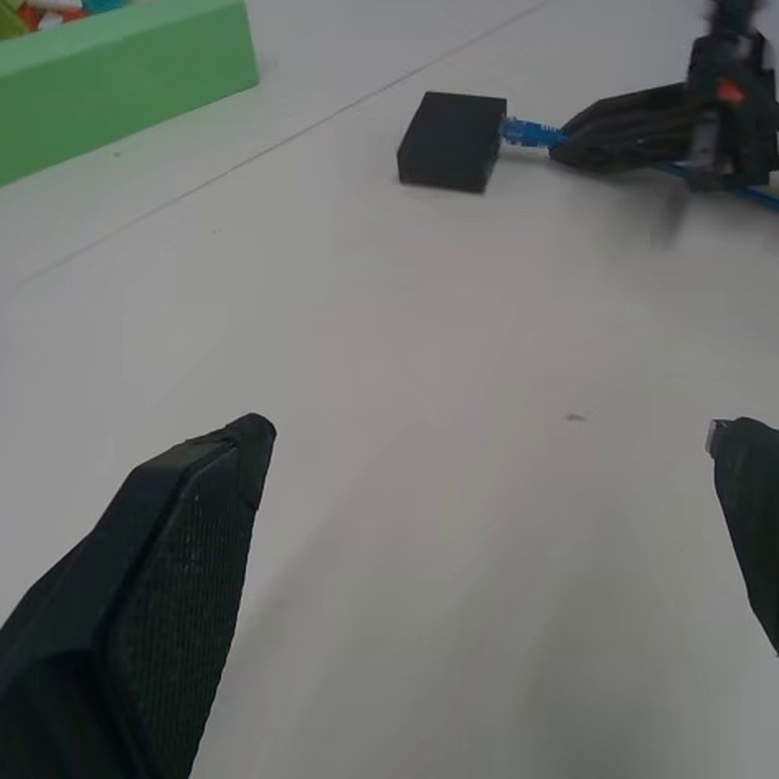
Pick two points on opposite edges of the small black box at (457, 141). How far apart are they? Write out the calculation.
True size: about 4.6 cm
Endpoints: (407, 134), (497, 147)
Apparent size = sqrt((497 - 407)^2 + (147 - 134)^2) = 91 px
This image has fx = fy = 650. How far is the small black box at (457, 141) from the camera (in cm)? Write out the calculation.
Distance = focal length * true size / apparent size = 650 * 4.6 / 91 = 32.9 cm
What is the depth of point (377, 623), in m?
0.162
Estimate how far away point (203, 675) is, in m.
0.075
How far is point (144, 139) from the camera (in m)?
0.360
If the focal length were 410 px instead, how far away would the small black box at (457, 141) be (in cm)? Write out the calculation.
Distance = focal length * true size / apparent size = 410 * 4.6 / 91 = 20.7 cm
